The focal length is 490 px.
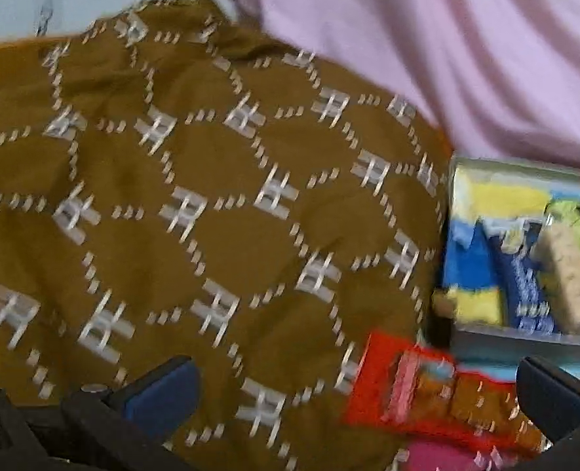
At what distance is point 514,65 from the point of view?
48.8 centimetres

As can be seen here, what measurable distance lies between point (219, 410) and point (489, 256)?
27.5 centimetres

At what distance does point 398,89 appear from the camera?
0.52 m

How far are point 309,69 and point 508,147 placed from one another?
26.2cm

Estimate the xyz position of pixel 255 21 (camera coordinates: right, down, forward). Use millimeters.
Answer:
(-46, -249, 536)

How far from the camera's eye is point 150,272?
0.29 meters

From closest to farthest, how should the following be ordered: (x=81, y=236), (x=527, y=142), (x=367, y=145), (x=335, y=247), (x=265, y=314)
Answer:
1. (x=81, y=236)
2. (x=265, y=314)
3. (x=335, y=247)
4. (x=367, y=145)
5. (x=527, y=142)

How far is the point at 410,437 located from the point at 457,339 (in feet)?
0.26

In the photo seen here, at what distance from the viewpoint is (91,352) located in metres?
0.25

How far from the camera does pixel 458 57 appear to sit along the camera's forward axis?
49.1 centimetres

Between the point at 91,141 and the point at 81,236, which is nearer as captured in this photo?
the point at 81,236

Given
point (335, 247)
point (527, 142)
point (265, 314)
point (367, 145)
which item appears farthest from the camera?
point (527, 142)

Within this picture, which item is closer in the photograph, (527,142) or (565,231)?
(565,231)

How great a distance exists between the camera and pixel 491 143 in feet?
1.73

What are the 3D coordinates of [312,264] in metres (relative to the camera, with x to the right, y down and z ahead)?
(0.015, 0.019, 0.321)

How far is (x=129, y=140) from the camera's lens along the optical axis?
332mm

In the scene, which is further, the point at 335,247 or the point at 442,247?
the point at 442,247

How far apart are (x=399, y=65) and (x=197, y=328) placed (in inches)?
14.85

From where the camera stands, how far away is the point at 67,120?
0.992ft

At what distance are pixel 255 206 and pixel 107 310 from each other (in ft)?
0.42

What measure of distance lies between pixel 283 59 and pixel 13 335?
0.33m

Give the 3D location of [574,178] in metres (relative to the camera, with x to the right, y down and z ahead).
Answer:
(0.312, -0.065, 0.475)

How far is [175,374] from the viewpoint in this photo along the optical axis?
0.13 meters
